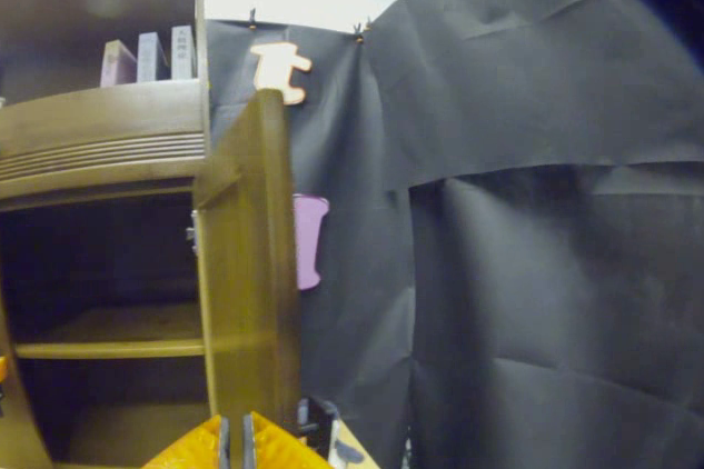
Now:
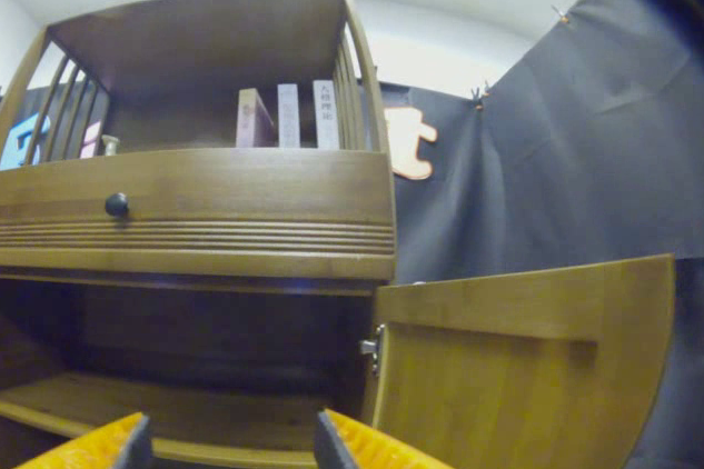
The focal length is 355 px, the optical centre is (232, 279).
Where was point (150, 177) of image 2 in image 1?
[15, 122]
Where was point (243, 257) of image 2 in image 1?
[86, 174]
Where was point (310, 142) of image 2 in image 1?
[164, 78]
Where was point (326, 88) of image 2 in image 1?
[183, 32]
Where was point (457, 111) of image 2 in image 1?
[336, 44]
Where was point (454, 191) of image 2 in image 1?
[328, 113]
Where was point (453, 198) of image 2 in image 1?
[327, 119]
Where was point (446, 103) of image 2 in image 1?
[325, 38]
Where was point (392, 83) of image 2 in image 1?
[271, 23]
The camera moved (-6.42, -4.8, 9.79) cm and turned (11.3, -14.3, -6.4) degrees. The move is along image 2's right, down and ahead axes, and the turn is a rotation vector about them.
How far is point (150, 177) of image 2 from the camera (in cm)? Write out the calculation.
In image 1: (15, 122)
Lens distortion: too large to triangulate
Estimated depth ≈ 33.5 cm
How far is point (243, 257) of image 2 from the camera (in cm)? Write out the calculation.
In image 1: (86, 174)
Lens distortion: too large to triangulate
Estimated depth ≈ 30.5 cm
